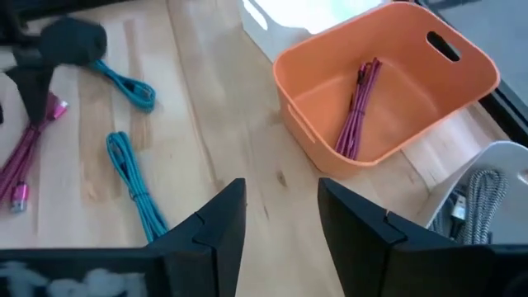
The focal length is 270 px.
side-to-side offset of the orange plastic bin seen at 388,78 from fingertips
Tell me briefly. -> Measured left/right from the fingertips, the orange plastic bin seen at 388,78 sits 0.154 metres right.
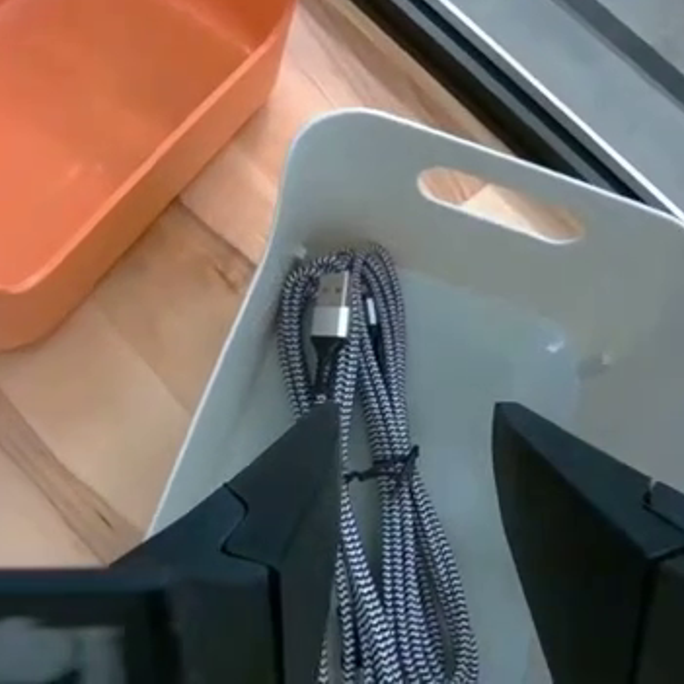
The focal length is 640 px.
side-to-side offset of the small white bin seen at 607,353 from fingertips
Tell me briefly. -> Measured left/right from the fingertips, the small white bin seen at 607,353 sits 0.078 metres right.
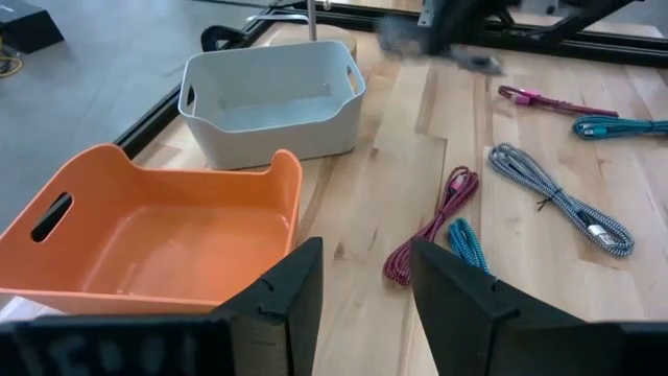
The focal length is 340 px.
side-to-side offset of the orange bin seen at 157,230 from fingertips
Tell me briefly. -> Measured left/right from the fingertips, the orange bin seen at 157,230 sits 0.187 metres left.
